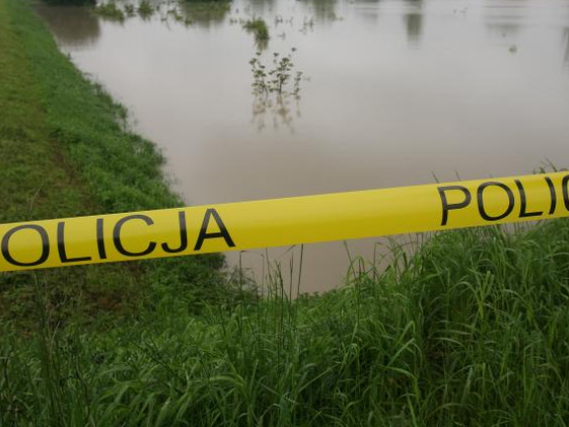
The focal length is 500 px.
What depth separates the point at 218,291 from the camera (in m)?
4.27

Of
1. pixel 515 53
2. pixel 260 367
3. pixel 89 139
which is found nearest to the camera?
pixel 260 367

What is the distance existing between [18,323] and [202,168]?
168 inches

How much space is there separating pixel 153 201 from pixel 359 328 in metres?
3.86

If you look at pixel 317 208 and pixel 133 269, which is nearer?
pixel 317 208

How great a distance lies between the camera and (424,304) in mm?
2590

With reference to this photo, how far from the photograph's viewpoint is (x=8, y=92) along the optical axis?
9498 mm

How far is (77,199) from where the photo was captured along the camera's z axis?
5.53 m

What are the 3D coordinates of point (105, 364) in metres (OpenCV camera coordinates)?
(-0.74, 0.63, 2.12)

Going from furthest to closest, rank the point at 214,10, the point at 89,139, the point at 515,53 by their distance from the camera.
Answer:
the point at 214,10 → the point at 515,53 → the point at 89,139

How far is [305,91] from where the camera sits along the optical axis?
1149cm

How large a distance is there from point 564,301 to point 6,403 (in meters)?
2.55

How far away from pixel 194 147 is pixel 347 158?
2.56m

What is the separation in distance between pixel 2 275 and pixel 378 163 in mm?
5198

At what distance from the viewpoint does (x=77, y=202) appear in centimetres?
545

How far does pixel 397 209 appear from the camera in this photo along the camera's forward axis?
1666 millimetres

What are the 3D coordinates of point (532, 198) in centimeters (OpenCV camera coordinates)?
(85, -5, 173)

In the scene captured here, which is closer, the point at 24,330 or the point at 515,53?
the point at 24,330

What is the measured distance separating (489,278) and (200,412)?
1.58 m

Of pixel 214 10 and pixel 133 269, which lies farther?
pixel 214 10

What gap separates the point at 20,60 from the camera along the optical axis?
1322 cm

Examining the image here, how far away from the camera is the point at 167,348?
221cm

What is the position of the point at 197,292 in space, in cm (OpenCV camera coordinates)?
(-72, 65, 420)
